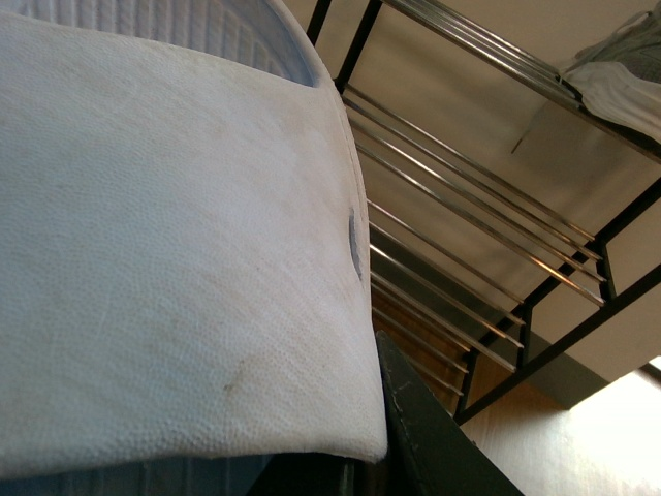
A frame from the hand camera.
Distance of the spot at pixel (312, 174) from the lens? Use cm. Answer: roughly 8 centimetres
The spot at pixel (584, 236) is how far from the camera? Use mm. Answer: roughly 516 millimetres
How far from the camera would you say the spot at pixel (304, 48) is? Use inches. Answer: roughly 4 inches
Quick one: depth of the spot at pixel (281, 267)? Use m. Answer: roughly 0.06 metres
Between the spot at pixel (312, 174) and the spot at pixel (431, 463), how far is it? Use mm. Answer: roughly 53 millimetres
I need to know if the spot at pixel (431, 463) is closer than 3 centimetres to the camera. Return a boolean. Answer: false
